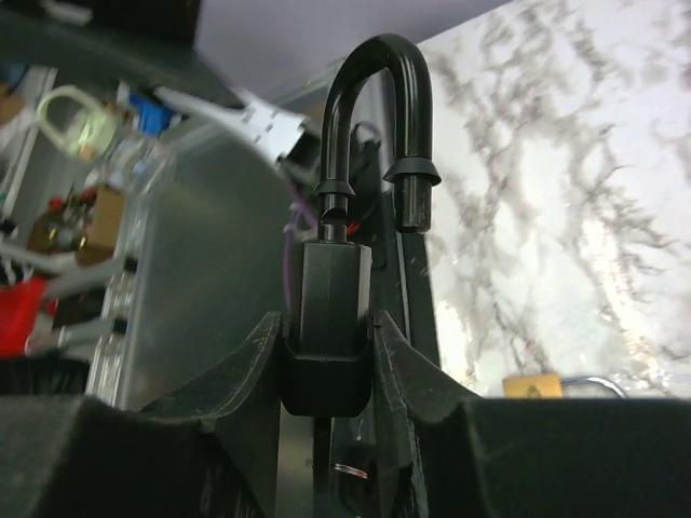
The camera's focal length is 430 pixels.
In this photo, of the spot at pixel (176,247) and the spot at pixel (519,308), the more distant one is the spot at pixel (176,247).
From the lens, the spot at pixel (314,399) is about 11.4 cm away.
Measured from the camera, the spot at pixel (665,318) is 37.1 cm away.
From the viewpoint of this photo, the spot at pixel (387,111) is 62.0 cm away.
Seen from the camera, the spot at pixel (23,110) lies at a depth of 198.0 cm.
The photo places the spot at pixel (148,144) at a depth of 78.8 cm.
